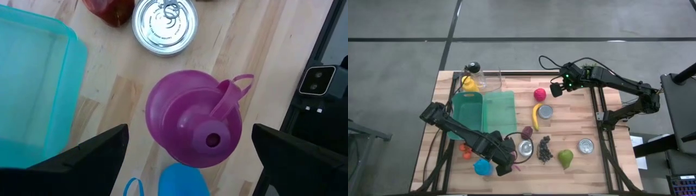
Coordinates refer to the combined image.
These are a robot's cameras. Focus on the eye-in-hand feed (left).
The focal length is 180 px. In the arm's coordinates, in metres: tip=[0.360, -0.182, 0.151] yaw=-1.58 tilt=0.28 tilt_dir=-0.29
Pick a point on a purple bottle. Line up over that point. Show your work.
Purple bottle: pixel (193, 122)
Going straight down, the gripper lands at: (191, 130)
Error right in the picture ≈ -0.004 m
Error up in the picture ≈ 0.010 m
Picture right, in the arm's axes = (cos(yaw), sin(yaw)) = (cos(-1.58), sin(-1.58)) = (-0.009, -1.000)
Picture up, in the arm's axes = (-sin(yaw), cos(yaw)) = (1.000, -0.009)
Move = error right × picture right + error up × picture up = -0.004 × (-0.009, -1.000) + 0.010 × (1.000, -0.009) = (0.010, 0.004) m
New position = tip + move = (0.360, -0.182) + (0.010, 0.004) = (0.370, -0.178) m
Length of the move = √(0.010² + 0.004²) = 0.011 m
Already lined up (within 0.02 m)? 0.011 < 0.02, so yes
